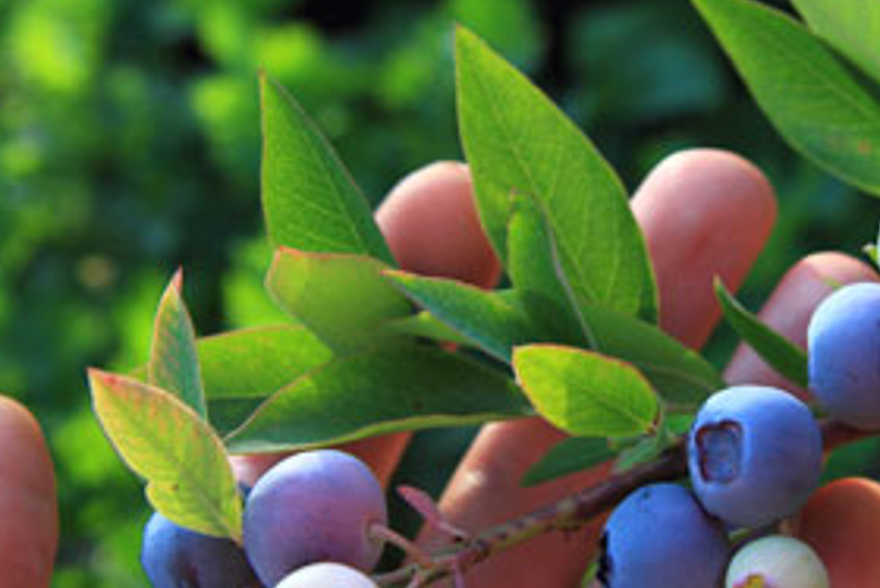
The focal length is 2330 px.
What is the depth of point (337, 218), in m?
0.267
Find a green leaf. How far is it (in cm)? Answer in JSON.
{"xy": [378, 400], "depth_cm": 26.3}
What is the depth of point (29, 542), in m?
0.309
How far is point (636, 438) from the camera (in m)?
0.259
